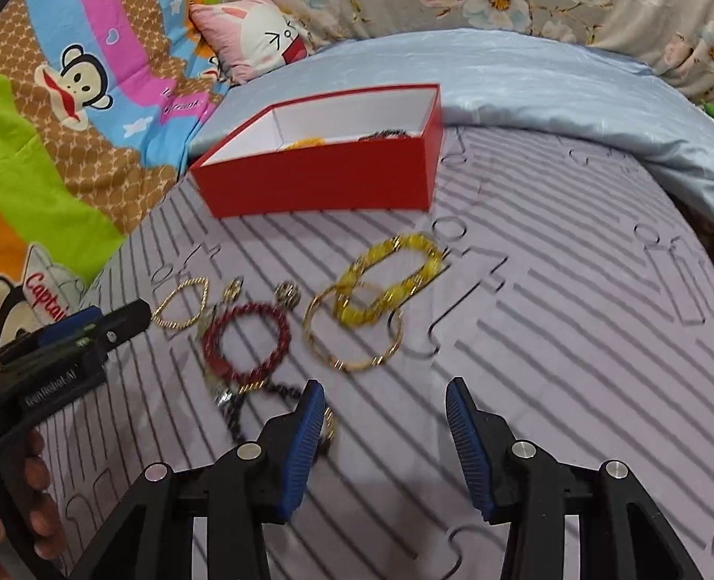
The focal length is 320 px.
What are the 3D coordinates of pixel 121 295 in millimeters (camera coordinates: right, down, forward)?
(-247, 2, 276)

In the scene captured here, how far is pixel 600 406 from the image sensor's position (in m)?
0.125

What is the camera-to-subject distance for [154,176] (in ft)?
1.494

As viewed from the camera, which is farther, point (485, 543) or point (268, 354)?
point (268, 354)

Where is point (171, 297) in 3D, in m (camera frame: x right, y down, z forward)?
(-0.163, 0.004, 0.253)

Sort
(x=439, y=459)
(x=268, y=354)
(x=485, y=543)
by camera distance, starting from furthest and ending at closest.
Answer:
(x=268, y=354) → (x=439, y=459) → (x=485, y=543)

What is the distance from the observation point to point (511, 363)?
6.12 inches

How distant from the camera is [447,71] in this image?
0.477 m

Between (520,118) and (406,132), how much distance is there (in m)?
0.145

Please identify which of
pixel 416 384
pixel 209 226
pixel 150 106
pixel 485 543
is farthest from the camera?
pixel 150 106

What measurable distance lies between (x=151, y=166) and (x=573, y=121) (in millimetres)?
647

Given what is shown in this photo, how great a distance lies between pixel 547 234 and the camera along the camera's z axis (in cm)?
21.1

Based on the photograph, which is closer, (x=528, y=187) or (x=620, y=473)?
(x=620, y=473)

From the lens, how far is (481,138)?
330 millimetres

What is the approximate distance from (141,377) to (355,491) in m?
0.182

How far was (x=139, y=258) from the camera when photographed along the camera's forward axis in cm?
31.2

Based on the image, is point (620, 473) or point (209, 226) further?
point (209, 226)

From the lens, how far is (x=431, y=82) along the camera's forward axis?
430 millimetres

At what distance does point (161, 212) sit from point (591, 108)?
2.013 ft

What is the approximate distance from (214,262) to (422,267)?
0.180m

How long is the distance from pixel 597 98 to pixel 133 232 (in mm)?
731

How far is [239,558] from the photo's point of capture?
1.69 inches

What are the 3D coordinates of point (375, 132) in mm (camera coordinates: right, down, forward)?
(21, -203, 384)
